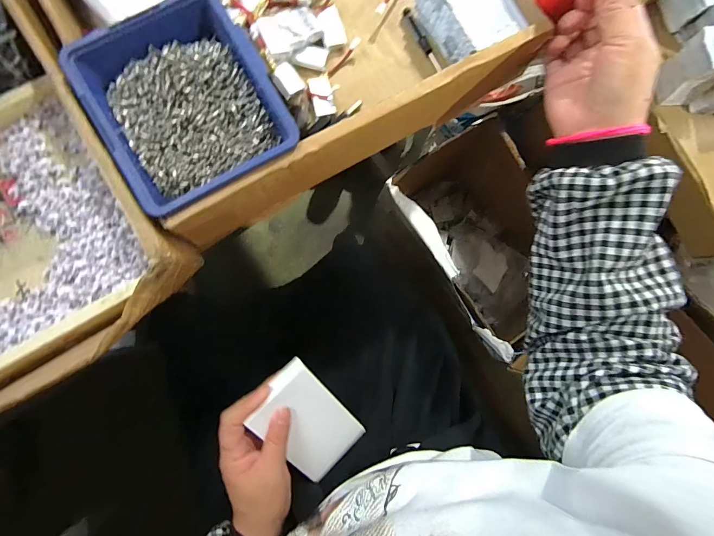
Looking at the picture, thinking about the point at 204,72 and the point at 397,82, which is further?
the point at 397,82

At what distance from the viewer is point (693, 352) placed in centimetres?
62.6

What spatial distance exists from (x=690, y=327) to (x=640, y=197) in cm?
54.9

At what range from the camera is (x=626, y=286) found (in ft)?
0.857

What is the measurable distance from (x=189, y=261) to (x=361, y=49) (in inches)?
9.72

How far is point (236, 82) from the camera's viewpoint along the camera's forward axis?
280mm

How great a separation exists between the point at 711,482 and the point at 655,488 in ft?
0.109

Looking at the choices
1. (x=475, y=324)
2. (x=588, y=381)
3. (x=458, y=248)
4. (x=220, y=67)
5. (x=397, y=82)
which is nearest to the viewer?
(x=588, y=381)

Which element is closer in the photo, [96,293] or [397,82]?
[96,293]

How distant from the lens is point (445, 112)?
32.4 centimetres

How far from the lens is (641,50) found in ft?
0.813

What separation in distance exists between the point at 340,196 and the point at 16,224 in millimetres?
845

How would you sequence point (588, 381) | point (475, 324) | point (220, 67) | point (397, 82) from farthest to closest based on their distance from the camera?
point (475, 324) → point (397, 82) → point (220, 67) → point (588, 381)

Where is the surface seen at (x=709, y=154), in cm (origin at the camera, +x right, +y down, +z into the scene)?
(52.4, -16.9, 53.2)

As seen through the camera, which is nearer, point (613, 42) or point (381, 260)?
point (613, 42)

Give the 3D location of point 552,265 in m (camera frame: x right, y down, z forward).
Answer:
(0.162, -0.002, 0.297)

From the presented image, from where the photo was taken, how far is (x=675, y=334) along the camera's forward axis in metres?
0.275

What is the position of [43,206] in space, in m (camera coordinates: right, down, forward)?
(-0.255, -0.050, 0.292)

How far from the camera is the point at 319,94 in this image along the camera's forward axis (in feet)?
1.049

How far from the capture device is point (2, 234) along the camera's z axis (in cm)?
29.3

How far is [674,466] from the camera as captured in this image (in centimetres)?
18.4

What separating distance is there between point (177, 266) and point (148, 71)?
151mm

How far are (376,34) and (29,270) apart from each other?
1.190 feet
